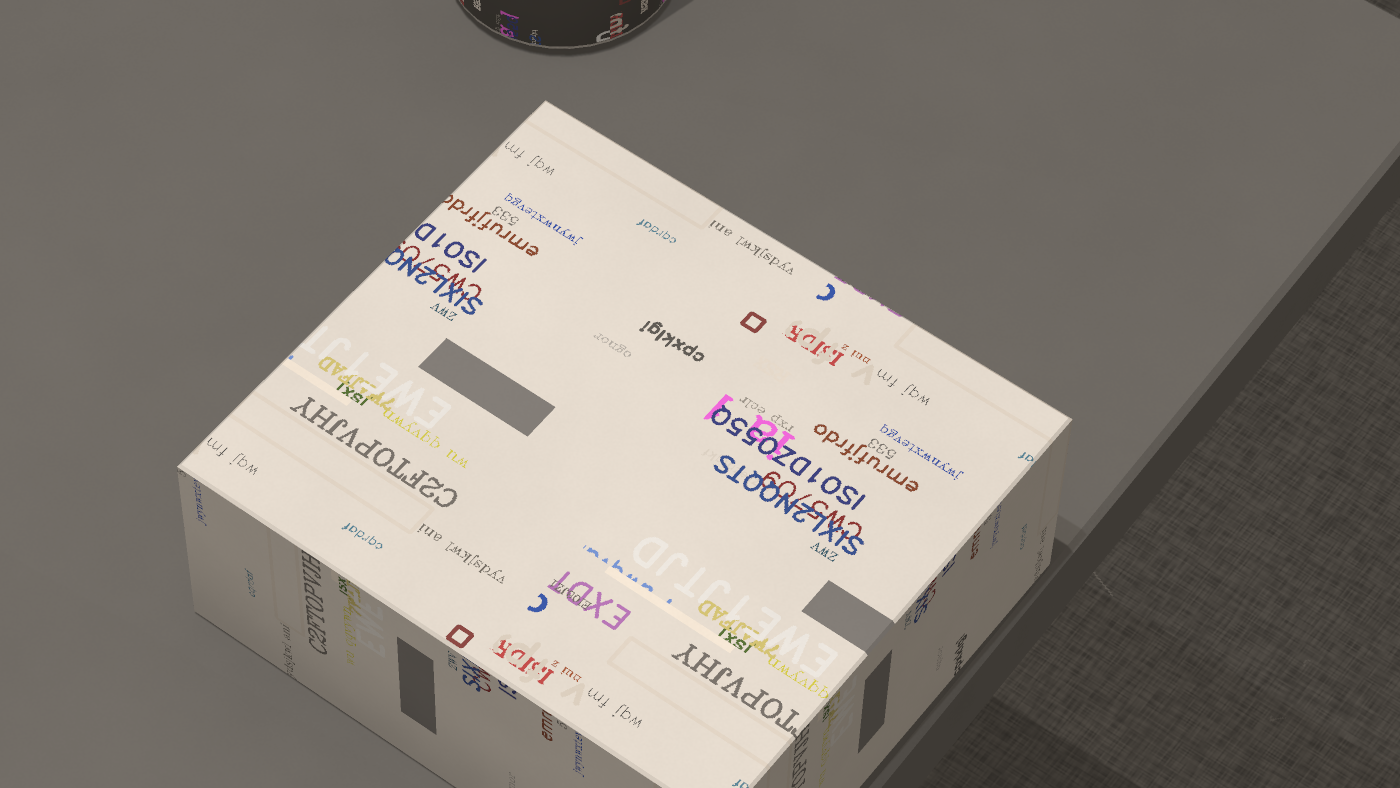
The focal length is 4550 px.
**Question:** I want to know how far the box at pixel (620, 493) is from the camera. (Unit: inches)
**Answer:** Its depth is about 43.6 in.

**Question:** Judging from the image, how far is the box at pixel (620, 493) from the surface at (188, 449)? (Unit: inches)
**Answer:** That's roughly 5.6 in.

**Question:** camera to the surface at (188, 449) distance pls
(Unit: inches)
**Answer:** 47.0 in from the camera.

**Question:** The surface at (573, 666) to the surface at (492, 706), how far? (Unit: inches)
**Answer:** My estimate is 1.0 in.

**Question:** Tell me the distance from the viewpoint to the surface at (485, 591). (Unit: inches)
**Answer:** Close to 42.9 in.

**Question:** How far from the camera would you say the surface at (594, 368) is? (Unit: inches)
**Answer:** It's roughly 44.5 in from the lens.

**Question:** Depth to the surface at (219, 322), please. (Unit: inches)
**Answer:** 47.9 in or so.

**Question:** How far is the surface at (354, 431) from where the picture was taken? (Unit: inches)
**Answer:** 43.9 in, roughly.

